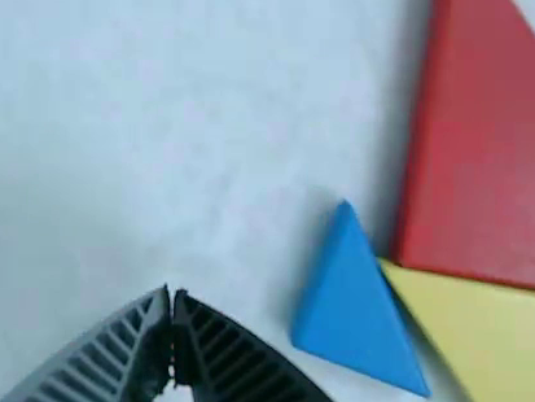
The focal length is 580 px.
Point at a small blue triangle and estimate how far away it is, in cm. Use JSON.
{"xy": [350, 301], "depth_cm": 13.0}
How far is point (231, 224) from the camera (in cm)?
13.5
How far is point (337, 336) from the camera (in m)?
0.131
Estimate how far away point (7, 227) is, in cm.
13.7
